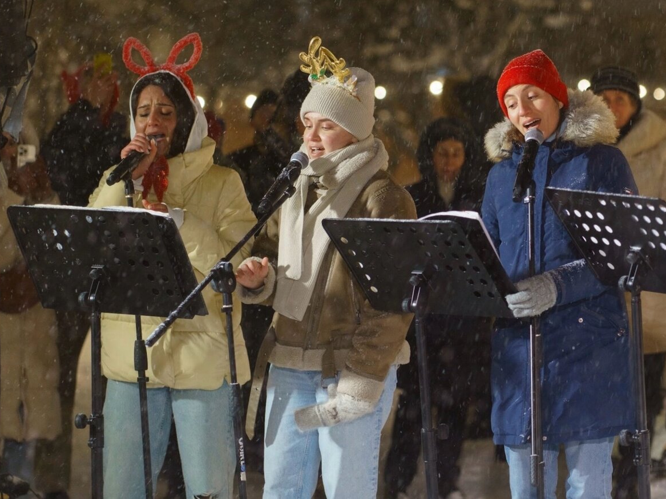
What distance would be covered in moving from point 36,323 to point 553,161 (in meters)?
3.53

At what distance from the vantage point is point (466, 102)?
8484mm

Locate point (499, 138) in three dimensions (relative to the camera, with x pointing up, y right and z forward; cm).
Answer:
(35, 52, 605)

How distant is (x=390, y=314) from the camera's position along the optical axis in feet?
18.2

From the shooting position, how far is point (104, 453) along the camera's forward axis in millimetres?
6661

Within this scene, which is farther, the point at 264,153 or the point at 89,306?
the point at 264,153

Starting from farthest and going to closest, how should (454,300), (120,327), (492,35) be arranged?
(492,35) → (120,327) → (454,300)

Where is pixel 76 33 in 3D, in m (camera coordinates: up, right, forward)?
(0.95, -1.13, 8.57)

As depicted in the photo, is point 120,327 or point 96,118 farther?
point 96,118

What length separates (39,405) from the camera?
873cm

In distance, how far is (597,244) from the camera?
16.6 feet

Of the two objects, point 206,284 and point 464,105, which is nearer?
point 206,284

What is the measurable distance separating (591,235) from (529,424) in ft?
2.70

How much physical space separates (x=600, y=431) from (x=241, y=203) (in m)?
1.79

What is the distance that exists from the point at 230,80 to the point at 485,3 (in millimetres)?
1179

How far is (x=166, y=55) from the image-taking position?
861 cm

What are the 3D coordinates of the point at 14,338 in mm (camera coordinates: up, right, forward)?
(-396, -1415, 8642)

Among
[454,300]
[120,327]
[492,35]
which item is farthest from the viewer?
[492,35]

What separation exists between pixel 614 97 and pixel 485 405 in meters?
1.46

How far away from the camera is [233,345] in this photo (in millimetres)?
5367

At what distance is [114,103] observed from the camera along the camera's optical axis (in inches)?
337

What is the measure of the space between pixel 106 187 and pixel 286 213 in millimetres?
970

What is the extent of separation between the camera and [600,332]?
5.67m
